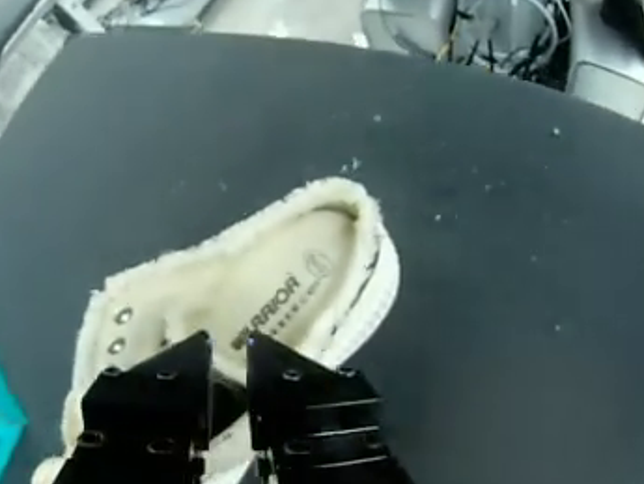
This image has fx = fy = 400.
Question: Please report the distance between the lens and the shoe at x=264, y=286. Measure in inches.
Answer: From the look of it, the shoe at x=264, y=286 is 8 in from the camera.

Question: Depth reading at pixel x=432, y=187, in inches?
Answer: Pixel x=432, y=187 sits 9 in from the camera.

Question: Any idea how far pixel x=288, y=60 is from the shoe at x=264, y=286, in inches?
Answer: The distance separating pixel x=288, y=60 and the shoe at x=264, y=286 is roughly 8 in.

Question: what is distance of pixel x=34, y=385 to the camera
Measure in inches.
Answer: Pixel x=34, y=385 appears at a camera distance of 10 in.

